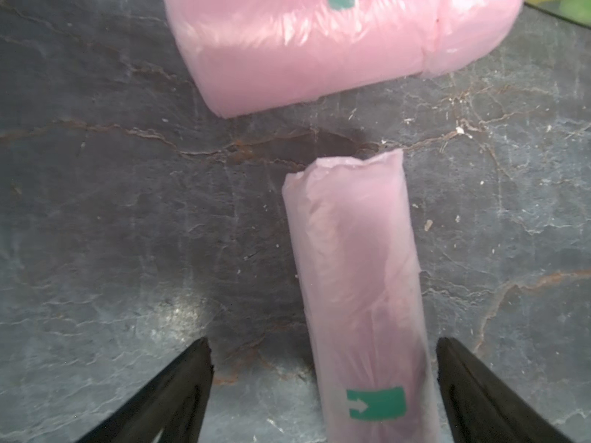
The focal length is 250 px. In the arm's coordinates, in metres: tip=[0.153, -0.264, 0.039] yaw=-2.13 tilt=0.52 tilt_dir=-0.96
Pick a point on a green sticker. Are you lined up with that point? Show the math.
Green sticker: at (375, 404)
Going straight down, the gripper lands at: (321, 355)
Offset right in the image ≈ 0.016 m
Offset up in the image ≈ -0.011 m
Image right, in the arm's axes = (cos(yaw), sin(yaw)) = (cos(-2.13), sin(-2.13)) = (-0.531, -0.848)
Image up, in the arm's axes = (-sin(yaw), cos(yaw)) = (0.848, -0.531)
Move = offset right × image right + offset up × image up = 0.016 × (-0.531, -0.848) + (-0.011) × (0.848, -0.531) = (-0.018, -0.008) m
Goal = tip + move = (0.153, -0.264) + (-0.018, -0.008) = (0.135, -0.272) m
Distance to move = √((-0.018)² + (-0.008)²) = 0.01970 m
Lined up (within 0.02 m)? 0.01970 < 0.02, so yes
